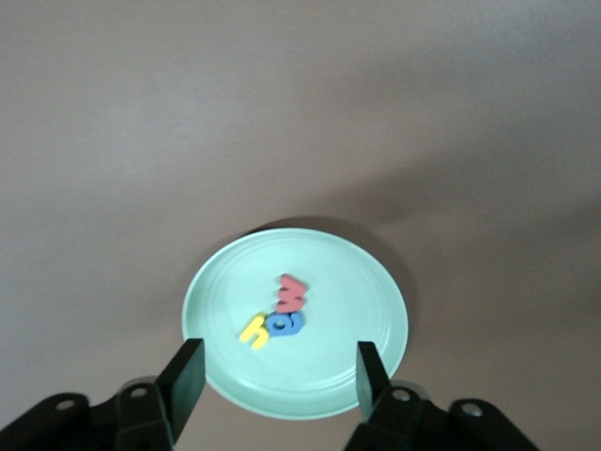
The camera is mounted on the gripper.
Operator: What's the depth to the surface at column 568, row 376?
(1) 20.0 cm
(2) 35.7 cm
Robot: 2
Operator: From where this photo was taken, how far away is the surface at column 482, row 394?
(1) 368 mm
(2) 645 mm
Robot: 1
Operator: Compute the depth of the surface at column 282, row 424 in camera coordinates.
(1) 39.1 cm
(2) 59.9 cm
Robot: 1
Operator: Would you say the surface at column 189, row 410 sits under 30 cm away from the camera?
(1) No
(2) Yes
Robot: 2
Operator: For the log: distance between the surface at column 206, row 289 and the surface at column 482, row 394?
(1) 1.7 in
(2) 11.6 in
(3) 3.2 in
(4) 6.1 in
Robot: 2
